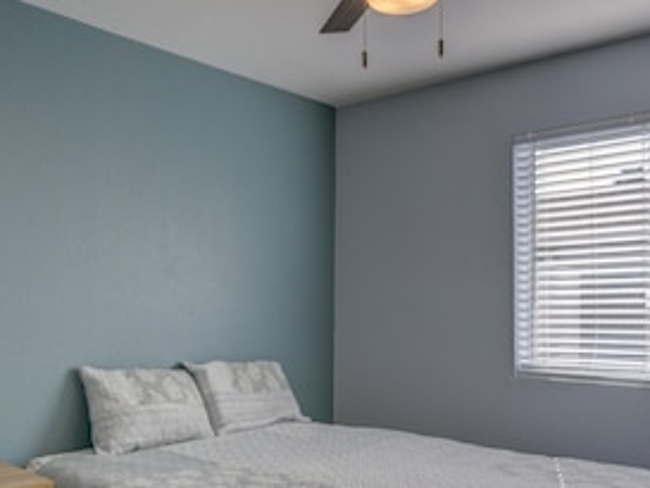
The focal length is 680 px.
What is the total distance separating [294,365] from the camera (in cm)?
386

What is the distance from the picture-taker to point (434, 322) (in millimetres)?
3667

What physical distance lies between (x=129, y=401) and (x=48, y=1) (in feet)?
5.32

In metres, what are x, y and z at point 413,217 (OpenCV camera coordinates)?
(0.49, -0.13, 3.82)

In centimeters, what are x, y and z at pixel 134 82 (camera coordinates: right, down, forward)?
(-86, -71, 322)

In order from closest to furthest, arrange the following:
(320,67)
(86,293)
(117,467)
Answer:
(117,467)
(86,293)
(320,67)

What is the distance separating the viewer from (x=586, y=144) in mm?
3243

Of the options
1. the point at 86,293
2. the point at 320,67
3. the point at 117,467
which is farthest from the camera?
the point at 320,67

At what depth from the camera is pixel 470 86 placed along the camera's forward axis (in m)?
3.66

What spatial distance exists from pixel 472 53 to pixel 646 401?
1772mm

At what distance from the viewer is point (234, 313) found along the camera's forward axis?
3.58 metres

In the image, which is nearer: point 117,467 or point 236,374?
point 117,467

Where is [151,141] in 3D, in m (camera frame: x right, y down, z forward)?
(-0.81, -0.46, 3.27)

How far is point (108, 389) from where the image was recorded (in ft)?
9.16

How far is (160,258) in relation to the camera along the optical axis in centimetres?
325

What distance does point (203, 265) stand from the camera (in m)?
3.44

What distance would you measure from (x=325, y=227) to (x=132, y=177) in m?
1.32

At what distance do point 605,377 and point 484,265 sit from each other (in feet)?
2.69

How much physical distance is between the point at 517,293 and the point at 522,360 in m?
0.33

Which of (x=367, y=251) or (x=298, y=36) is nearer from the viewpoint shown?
(x=298, y=36)

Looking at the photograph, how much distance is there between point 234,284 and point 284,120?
996 mm

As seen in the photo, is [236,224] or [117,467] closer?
[117,467]

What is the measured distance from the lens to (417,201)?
381 centimetres
